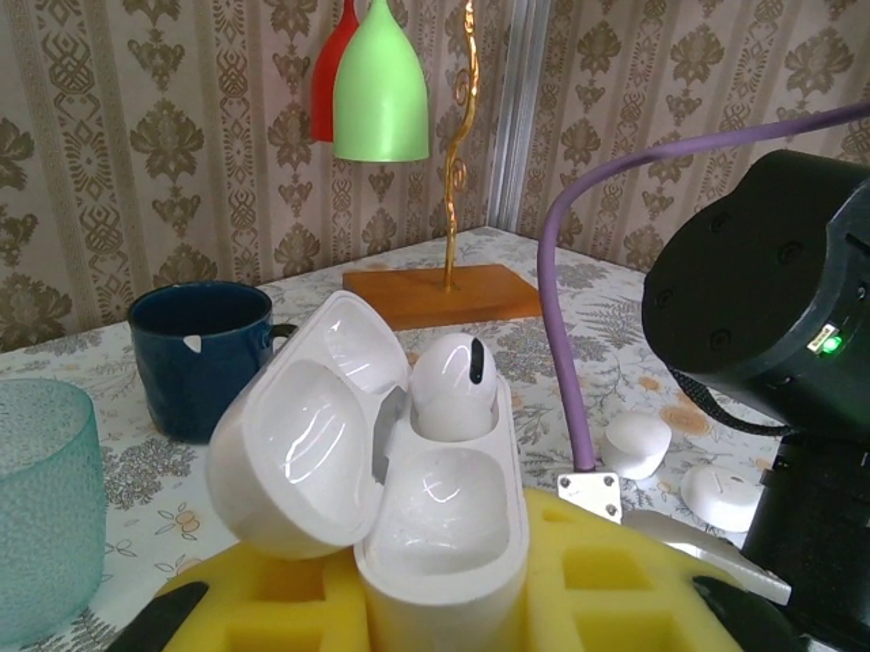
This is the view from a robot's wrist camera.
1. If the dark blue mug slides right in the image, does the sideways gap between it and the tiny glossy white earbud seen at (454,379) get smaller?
yes
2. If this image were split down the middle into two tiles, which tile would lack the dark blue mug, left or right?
right
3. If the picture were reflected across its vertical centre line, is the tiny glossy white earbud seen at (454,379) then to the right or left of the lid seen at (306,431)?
left
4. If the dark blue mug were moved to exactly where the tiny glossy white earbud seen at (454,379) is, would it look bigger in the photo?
yes
